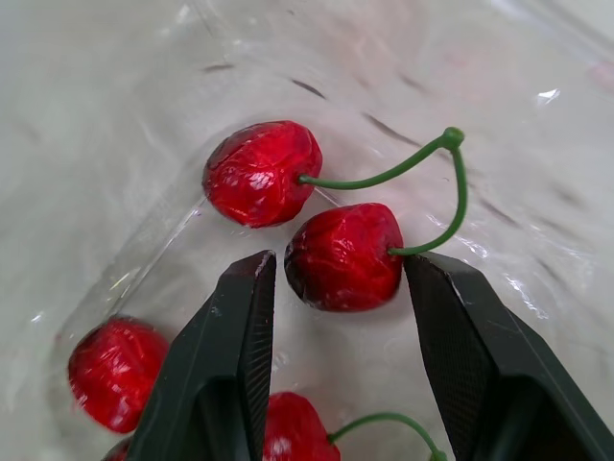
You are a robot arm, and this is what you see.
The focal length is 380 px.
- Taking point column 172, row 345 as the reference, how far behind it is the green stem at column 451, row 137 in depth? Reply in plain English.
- With point column 172, row 345 set to zero depth, the green stem at column 451, row 137 sits at 28 millimeters.
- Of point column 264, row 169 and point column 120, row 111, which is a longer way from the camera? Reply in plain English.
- Ranking point column 264, row 169 and point column 120, row 111 by depth, the farther comes out as point column 120, row 111.
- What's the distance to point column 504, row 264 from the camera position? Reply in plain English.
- In camera coordinates, point column 504, row 264 has a depth of 111 millimeters.
